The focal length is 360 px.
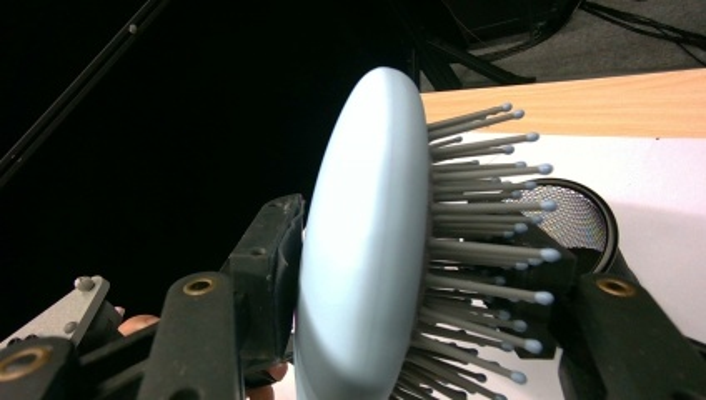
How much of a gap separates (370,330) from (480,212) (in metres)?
0.038

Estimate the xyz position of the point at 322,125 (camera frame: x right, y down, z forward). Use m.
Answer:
(-0.116, -0.283, 1.400)

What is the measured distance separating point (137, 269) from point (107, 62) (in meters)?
0.593

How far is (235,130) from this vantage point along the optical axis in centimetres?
118.6

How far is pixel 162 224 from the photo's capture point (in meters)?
1.116

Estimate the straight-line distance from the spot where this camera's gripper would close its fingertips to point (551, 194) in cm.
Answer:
18.4

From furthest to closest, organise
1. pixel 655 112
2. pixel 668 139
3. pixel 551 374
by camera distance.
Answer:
1. pixel 655 112
2. pixel 668 139
3. pixel 551 374

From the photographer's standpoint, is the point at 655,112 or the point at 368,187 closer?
the point at 368,187

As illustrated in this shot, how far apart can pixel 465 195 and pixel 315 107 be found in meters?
1.333

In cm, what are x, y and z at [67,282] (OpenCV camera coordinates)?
(-79.2, 23.2, 99.8)

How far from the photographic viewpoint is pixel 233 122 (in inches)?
46.31

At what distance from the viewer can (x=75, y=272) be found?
1.004 m

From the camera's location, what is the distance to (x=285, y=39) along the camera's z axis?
122.1 cm

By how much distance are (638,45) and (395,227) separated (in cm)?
152.2

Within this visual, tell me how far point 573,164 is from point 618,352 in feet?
1.129

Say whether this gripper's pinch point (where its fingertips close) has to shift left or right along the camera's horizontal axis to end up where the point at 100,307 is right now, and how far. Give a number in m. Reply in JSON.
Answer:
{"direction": "left", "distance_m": 0.108}

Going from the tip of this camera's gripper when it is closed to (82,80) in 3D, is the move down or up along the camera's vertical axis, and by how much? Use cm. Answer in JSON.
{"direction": "up", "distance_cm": 30.0}

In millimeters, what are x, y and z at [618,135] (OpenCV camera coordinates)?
(265, -63, 358)

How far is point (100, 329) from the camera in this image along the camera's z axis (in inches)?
5.56

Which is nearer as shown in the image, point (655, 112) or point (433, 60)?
point (655, 112)

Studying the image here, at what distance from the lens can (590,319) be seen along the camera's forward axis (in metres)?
0.065

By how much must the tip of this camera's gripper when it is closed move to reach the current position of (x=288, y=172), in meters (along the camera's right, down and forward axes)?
(-0.244, -0.105, 1.235)

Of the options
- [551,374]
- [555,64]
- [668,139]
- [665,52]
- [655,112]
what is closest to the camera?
[551,374]

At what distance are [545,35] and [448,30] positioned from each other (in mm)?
384

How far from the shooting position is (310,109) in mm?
1352

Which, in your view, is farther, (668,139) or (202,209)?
(202,209)

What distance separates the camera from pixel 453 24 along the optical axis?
1.474 metres
